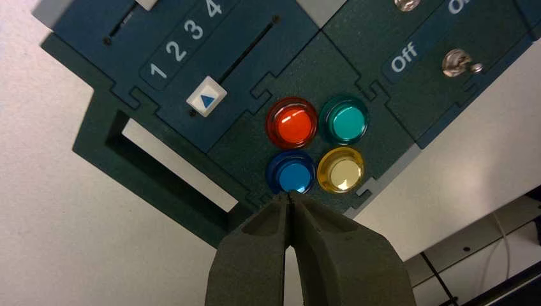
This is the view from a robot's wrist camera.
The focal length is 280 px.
Input: closer to camera: the small round glossy blue button at (291, 173) or the surface at (478, 136)?
Output: small round glossy blue button at (291, 173)
Input: How far off is the yellow round button at (341, 169) from whoever took this picture? Give it in mm. Digits only.
Output: 178
Input: Based on this photo, what's the distance between the yellow round button at (341, 169) and the small round glossy blue button at (291, 173)? Give it in mm. Digits only.
Output: 33
Input: Camera-to-surface at (374, 292) range? Give it in mm. Digits only.
Output: 69
Input: Relative to the camera, is the surface at (360, 88) nearer than the surface at (44, 145)?
Output: yes
Input: Could you estimate how far the surface at (303, 22) is from the camera? Give it in mm. Digits only.
Output: 155
